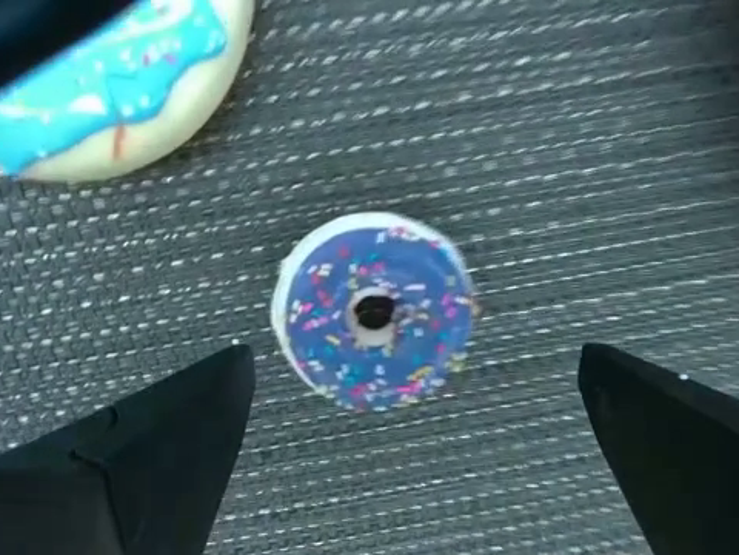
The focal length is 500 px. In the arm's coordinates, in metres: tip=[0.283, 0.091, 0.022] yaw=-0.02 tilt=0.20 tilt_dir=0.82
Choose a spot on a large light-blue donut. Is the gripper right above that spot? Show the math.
Large light-blue donut: at (97, 77)
Spot straight below the gripper: (412, 351)
Offset right in the picture ≈ -0.060 m
Offset up in the picture ≈ 0.059 m
Picture right, in the arm's axes = (cos(yaw), sin(yaw)) = (cos(-0.02), sin(-0.02)) = (1.000, -0.020)
Picture up, in the arm's axes = (-sin(yaw), cos(yaw)) = (0.020, 1.000)
Move = offset right × picture right + offset up × picture up = -0.060 × (1.000, -0.020) + 0.059 × (0.020, 1.000) = (-0.059, 0.060) m
Goal = tip + move = (0.283, 0.091) + (-0.059, 0.060) = (0.224, 0.151) m
Length of the move = √((-0.059)² + 0.060²) = 0.084 m
Lined up (within 0.02 m)? 0.084 ≥ 0.02, so no
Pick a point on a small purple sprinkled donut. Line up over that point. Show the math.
Small purple sprinkled donut: at (373, 313)
Spot straight below the gripper: (412, 351)
Offset right in the picture ≈ -0.009 m
Offset up in the picture ≈ 0.009 m
Picture right, in the arm's axes = (cos(yaw), sin(yaw)) = (cos(-0.02), sin(-0.02)) = (1.000, -0.020)
Picture up, in the arm's axes = (-sin(yaw), cos(yaw)) = (0.020, 1.000)
Move = offset right × picture right + offset up × picture up = -0.009 × (1.000, -0.020) + 0.009 × (0.020, 1.000) = (-0.009, 0.009) m
Goal = tip + move = (0.283, 0.091) + (-0.009, 0.009) = (0.274, 0.100) m
Length of the move = √((-0.009)² + 0.009²) = 0.013 m
Lined up before the move (within 0.02 m)? 0.013 < 0.02, so yes
